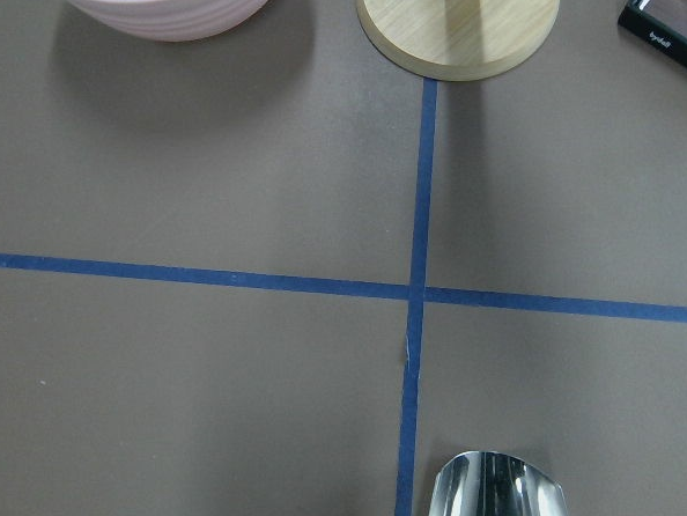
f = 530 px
The distance separating the surface at 589,221 and the surface at 125,241 is roughly 31.7 centimeters.
The surface at 153,466 sits 33.7 centimeters from the camera.
The estimated distance from the surface at 556,233 to the surface at 54,56 is 39.4 centimeters.
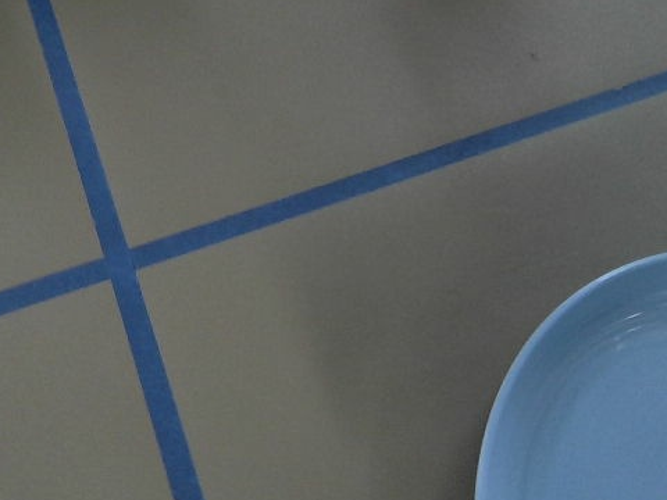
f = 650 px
The distance separating the surface at 173,42 and the surface at 280,93 is roughly 5.5 centimeters.
The surface at 173,42 sits 29.5 centimeters from the camera.
The estimated distance from the surface at 409,392 to the surface at 477,90 is 14.1 centimeters.
